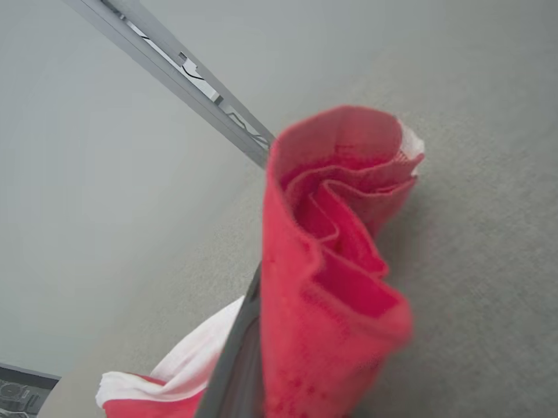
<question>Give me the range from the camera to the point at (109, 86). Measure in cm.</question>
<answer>Approx. 51.2 cm.</answer>
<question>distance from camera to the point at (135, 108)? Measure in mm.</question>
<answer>Approx. 538 mm.</answer>
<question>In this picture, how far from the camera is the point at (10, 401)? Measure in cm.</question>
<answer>Approx. 115.8 cm.</answer>
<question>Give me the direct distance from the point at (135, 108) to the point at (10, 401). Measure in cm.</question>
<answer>Approx. 152.3 cm.</answer>
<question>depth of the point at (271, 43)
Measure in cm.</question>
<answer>Approx. 53.0 cm.</answer>
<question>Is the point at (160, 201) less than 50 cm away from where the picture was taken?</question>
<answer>No.</answer>
